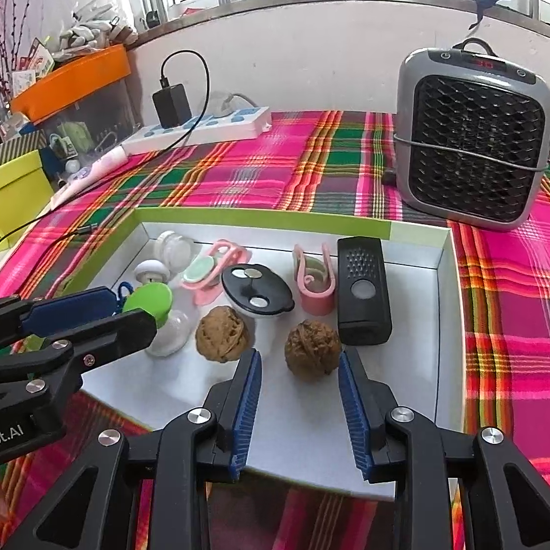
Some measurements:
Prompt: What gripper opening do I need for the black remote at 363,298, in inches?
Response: 1.0 in

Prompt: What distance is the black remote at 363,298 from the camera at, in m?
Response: 0.152 m

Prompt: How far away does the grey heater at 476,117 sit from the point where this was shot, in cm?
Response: 15.0 cm

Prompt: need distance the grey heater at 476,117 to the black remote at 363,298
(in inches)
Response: 5.5 in

